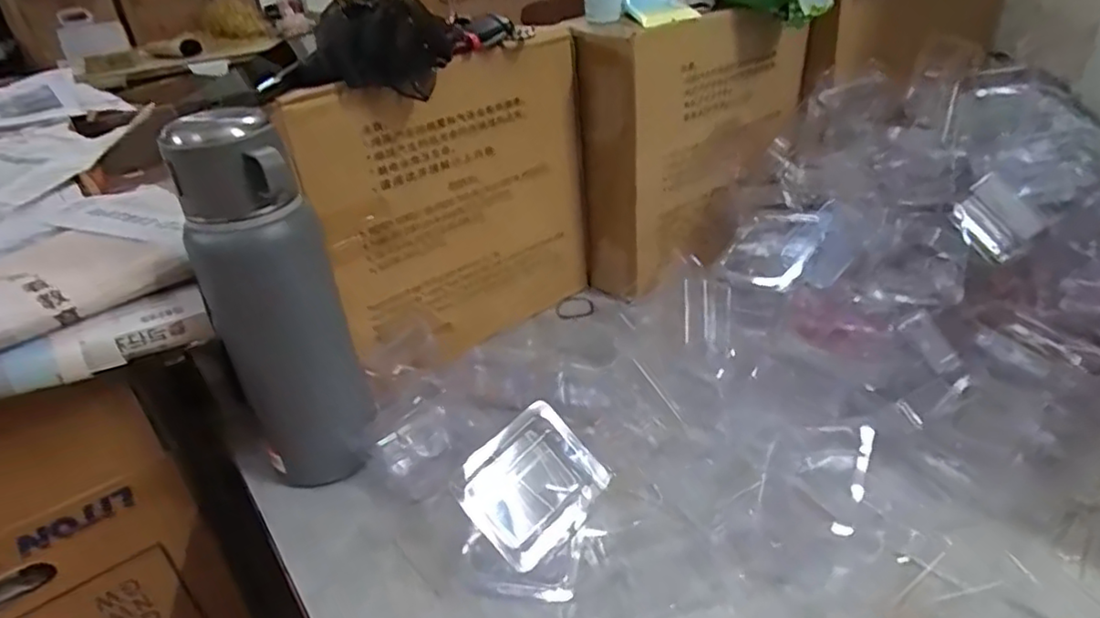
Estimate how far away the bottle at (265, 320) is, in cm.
45.6
